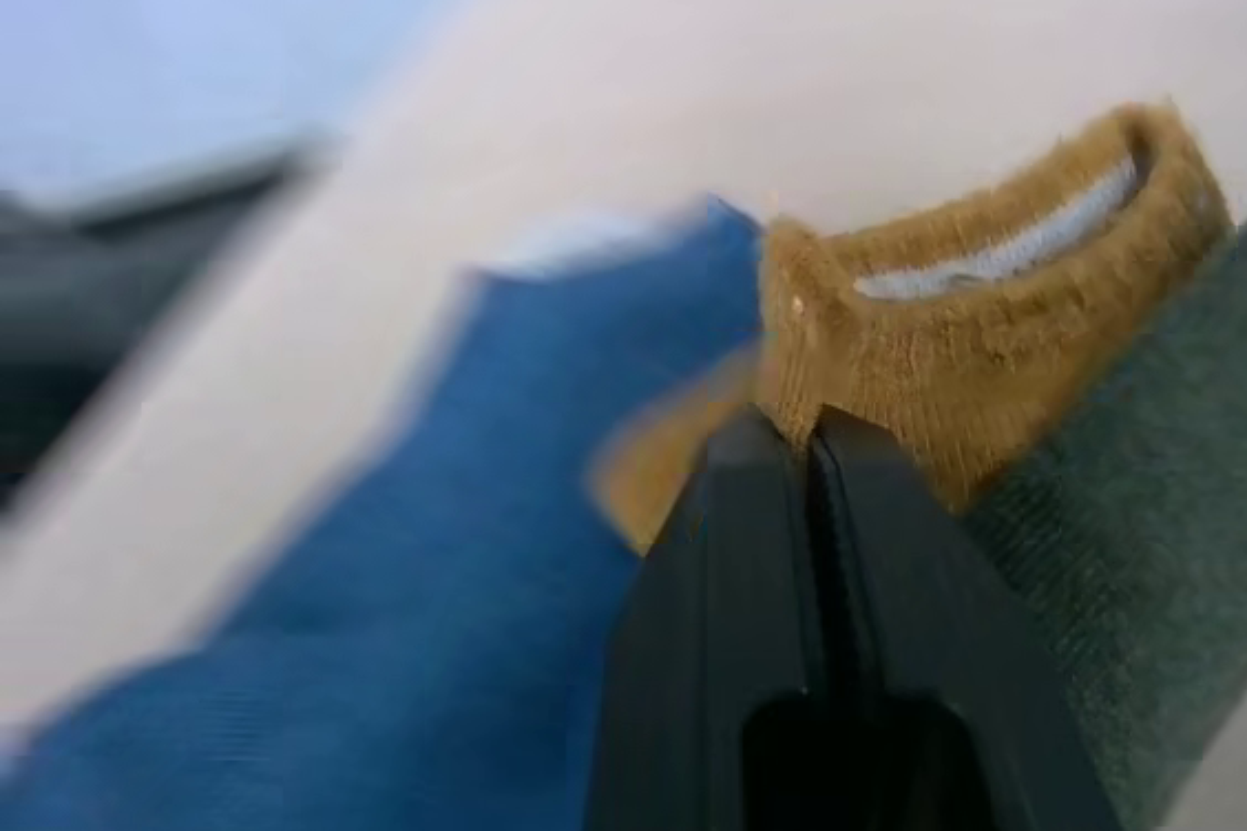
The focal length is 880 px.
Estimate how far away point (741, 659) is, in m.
0.060
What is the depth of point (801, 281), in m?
0.105
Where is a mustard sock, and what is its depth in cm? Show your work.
Position in the image: (996, 356)
Edge pixels: (871, 229), (962, 509)
Size in the image = sqrt((962 - 871)^2 + (509 - 229)^2) = 294 px
Real size ≈ 3.8 cm
Distance from the camera = focal length * real size / size in the image = 880 * 3.8 / 294 = 11.4 cm
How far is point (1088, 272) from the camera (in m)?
0.118
